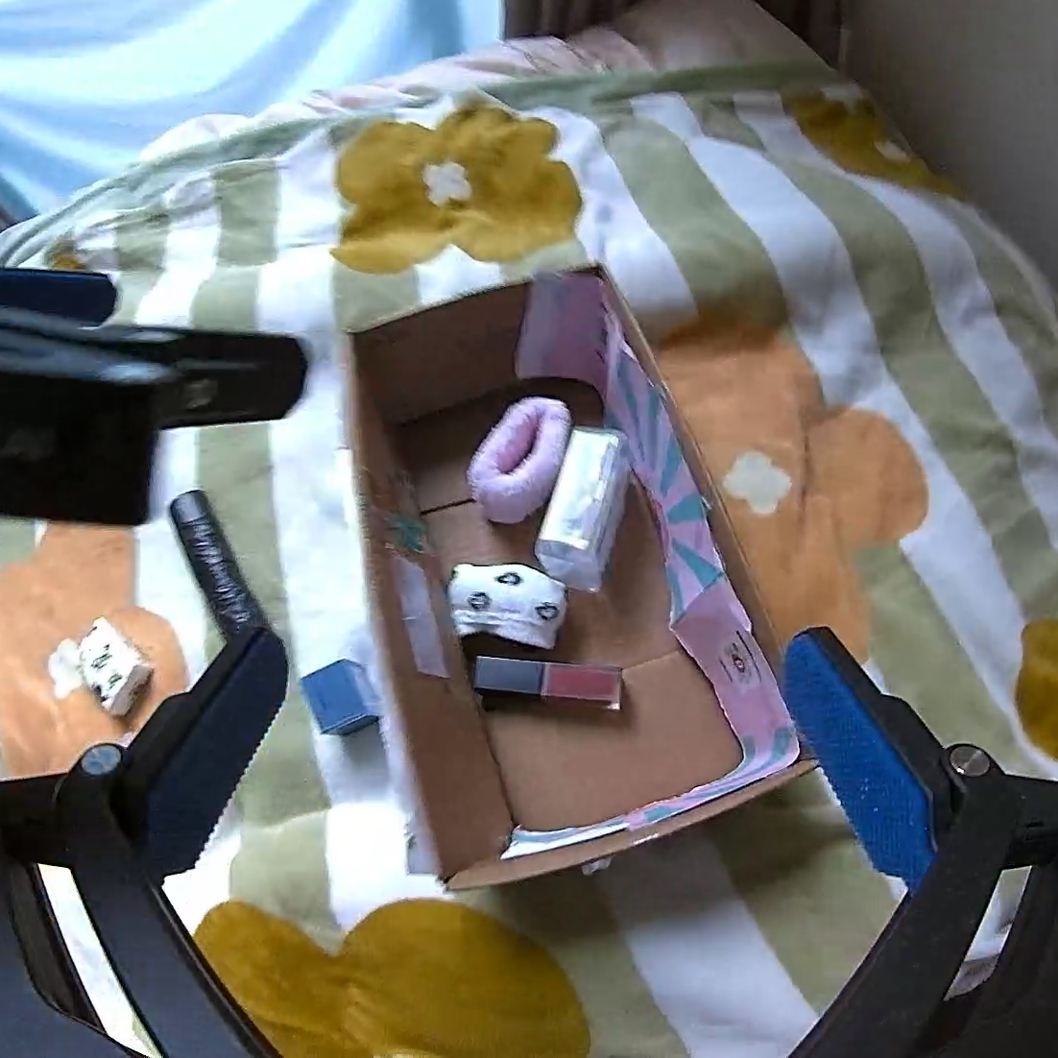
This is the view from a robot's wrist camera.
Prompt: In Hebrew reading order, which of the black tube or the pink fluffy scrunchie would be read last?
Response: the black tube

Prompt: When the wrist drifts left in the image from above the small white patterned packet near (109, 665), is it going toward or away from the white spotted cloth roll?
Response: away from

Prompt: If the image were flipped left-to-right, on which side of the pink fluffy scrunchie would the small white patterned packet near (109, 665) be, left or right?
Response: right

